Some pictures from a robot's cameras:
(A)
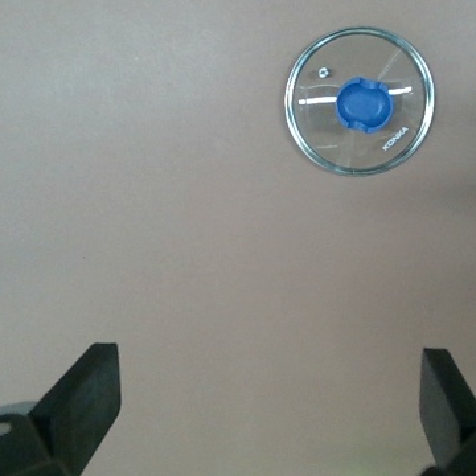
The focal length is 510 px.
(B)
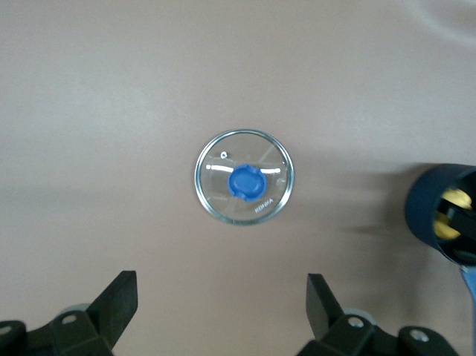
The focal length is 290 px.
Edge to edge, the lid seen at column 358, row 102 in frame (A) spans 17.3 centimeters.
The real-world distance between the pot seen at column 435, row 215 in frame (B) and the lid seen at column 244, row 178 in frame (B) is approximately 33.9 centimeters.
